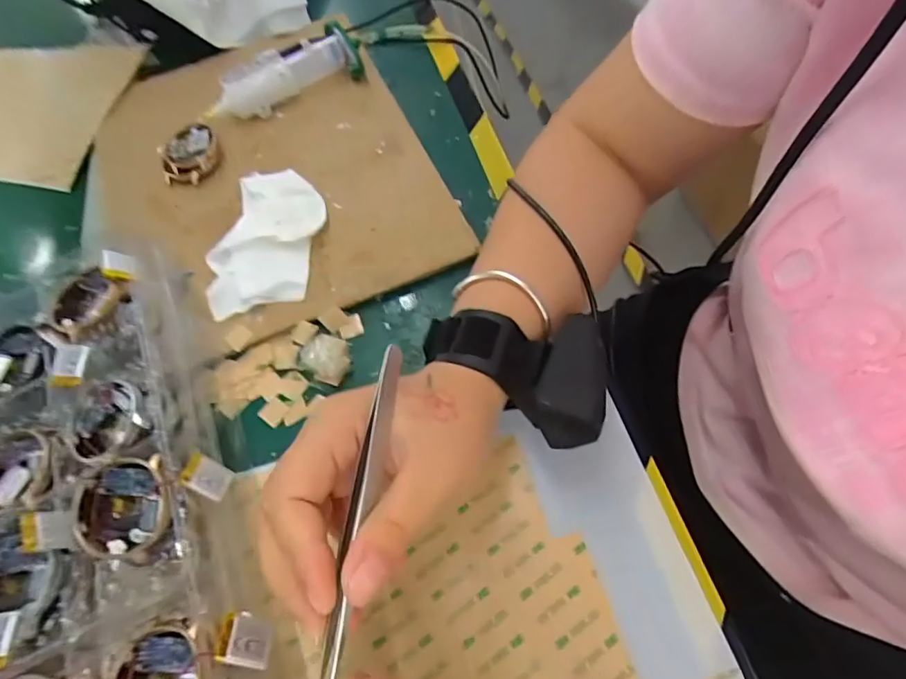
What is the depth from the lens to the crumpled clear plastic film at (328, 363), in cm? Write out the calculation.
Edge pixels: (326, 333), (326, 384)
Physical size across the view ≈ 3.2 cm
Size in pixels = 384 - 333 = 51 px
Focal length ≈ 510 px
Distance = focal length × physical size / size in pixels = 510 × 3.2 / 51 = 32.0 cm
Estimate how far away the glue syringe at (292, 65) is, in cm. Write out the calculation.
Edge pixels: (206, 117), (345, 38)
Physical size across the view ≈ 13.7 cm
Size in pixels = √((345 - 206)² + (117 - 38)²) = 160 px
Distance = focal length × physical size / size in pixels = 510 × 13.7 / 160 = 43.7 cm
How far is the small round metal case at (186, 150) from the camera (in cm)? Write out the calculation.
Edge pixels: (158, 152), (221, 152)
Physical size across the view ≈ 5.1 cm
Size in pixels = 221 - 158 = 63 px
Distance = focal length × physical size / size in pixels = 510 × 5.1 / 63 = 41.3 cm
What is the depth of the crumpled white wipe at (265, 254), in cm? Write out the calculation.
Edge pixels: (285, 170), (245, 312)
Physical size across the view ≈ 10.5 cm
Size in pixels = √((285 - 245)² + (312 - 170)²) = 148 px
Distance = focal length × physical size / size in pixels = 510 × 10.5 / 148 = 36.2 cm
